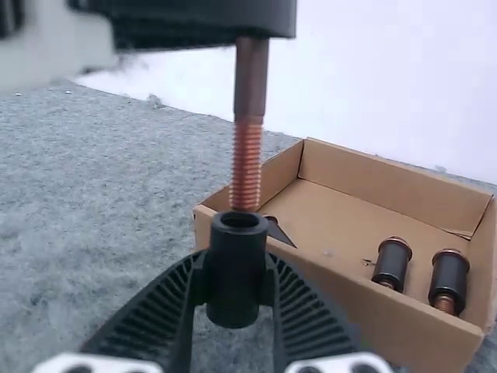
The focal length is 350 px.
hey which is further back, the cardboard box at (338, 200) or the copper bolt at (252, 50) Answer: The cardboard box is the more distant one.
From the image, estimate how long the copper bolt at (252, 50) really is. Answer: It's about 51 mm long.
